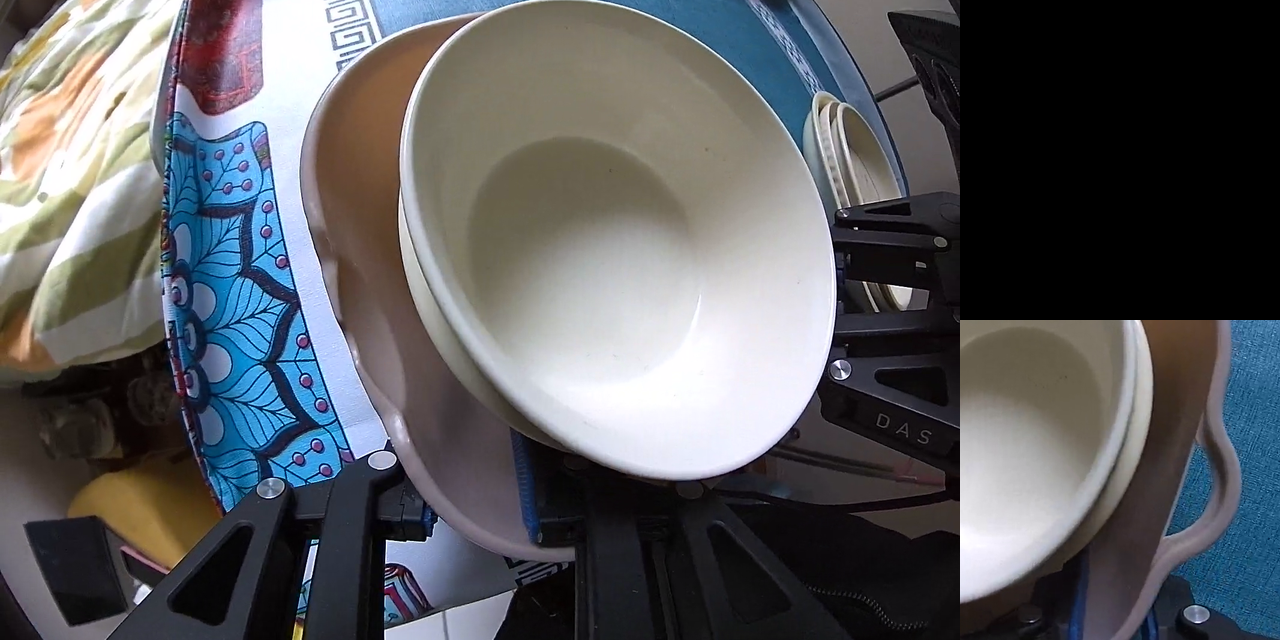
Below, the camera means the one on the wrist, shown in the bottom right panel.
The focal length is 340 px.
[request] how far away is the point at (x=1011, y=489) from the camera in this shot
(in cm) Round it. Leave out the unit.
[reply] 12
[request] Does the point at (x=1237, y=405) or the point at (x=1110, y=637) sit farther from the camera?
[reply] point at (x=1237, y=405)
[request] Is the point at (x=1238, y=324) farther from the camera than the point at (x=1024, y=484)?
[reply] Yep
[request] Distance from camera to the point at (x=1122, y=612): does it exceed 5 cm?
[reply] Yep
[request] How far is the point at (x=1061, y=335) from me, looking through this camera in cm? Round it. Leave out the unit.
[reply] 12
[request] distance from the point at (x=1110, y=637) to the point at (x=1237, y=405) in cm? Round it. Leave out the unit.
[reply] 10
